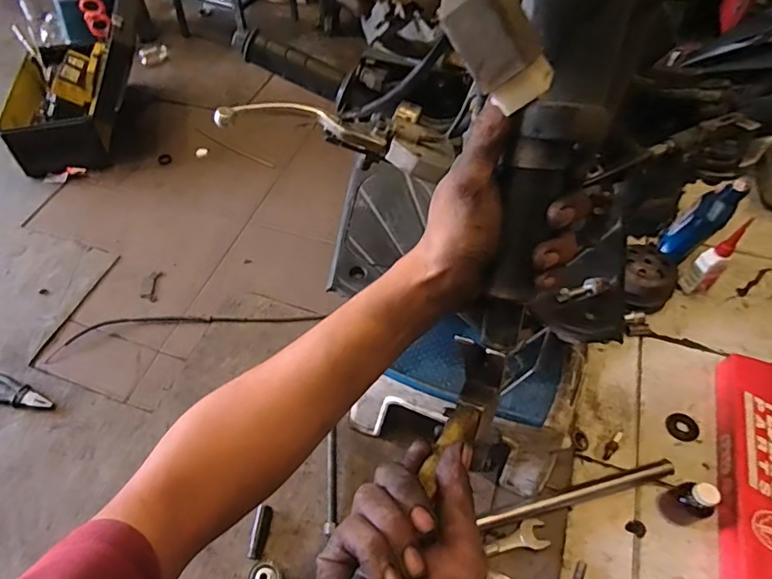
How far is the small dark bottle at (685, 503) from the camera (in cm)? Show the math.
Edge pixels: (661, 513), (719, 491)
Physical size ≈ 9.5 cm
Size in the image = √((719 - 661)² + (513 - 491)²) = 62 px
Focal length ≈ 500 px
Distance = focal length · physical size / size in the image = 500 · 9.5 / 62 = 76.6 cm
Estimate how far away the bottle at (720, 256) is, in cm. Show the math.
Edge pixels: (753, 220), (682, 292)
Physical size ≈ 20.0 cm
Size in the image = √((753 - 682)² + (292 - 220)²) = 101 px
Distance = focal length · physical size / size in the image = 500 · 20.0 / 101 = 99.0 cm
